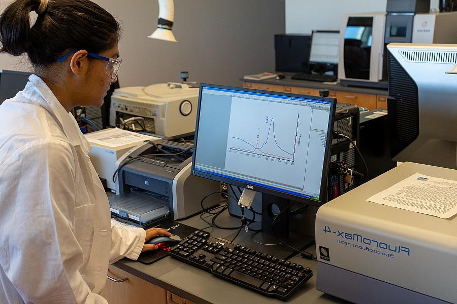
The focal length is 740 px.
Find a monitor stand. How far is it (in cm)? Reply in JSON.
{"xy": [280, 229], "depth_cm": 249.4}
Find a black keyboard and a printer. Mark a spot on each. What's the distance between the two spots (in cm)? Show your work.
Black keyboard: at (241, 265), depth ≈ 227.6 cm
Printer: at (161, 184), depth ≈ 271.3 cm
Gap across the image ≈ 36.8 cm
Depth gap = 271.3 - 227.6 = 43.7 cm
Straight-line distance = sqrt(gap across the image^2 + depth gap^2) = sqrt(36.8^2 + 43.7^2) = 57.1 cm
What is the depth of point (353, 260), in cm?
202.5
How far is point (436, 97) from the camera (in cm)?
241.4
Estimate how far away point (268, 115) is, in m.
2.365
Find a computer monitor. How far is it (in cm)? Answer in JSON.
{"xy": [265, 145], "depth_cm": 237.7}
